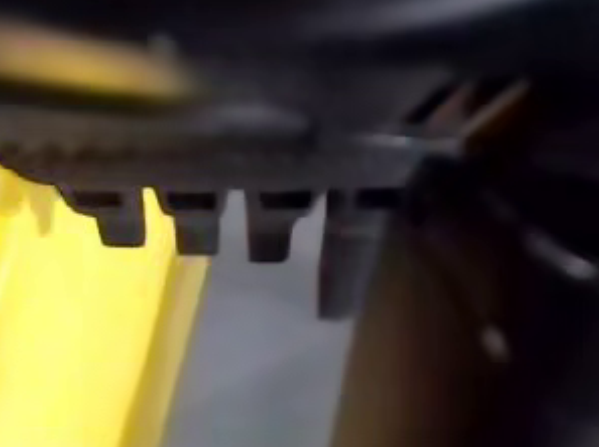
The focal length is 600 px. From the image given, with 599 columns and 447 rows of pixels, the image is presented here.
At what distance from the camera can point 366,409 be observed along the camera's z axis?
0.06 meters

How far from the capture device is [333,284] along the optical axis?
0.12 m

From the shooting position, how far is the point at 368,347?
62mm

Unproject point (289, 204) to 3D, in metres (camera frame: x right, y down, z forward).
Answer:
(-0.002, -0.003, 0.098)

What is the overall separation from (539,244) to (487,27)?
0.65 inches

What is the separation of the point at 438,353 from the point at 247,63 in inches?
1.13

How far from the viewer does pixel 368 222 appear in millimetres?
102

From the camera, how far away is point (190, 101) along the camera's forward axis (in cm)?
5.2

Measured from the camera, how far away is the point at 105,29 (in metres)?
0.05

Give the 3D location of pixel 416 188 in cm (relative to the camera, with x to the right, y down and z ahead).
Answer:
(1.1, -0.3, 5.9)

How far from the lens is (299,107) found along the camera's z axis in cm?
5.4

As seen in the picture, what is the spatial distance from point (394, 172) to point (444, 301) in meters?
0.02

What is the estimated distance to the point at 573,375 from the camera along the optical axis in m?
0.04

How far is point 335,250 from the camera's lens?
4.40 inches

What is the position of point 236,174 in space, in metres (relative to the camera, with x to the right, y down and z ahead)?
(-0.008, -0.006, 0.074)

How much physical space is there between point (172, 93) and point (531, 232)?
0.100 feet
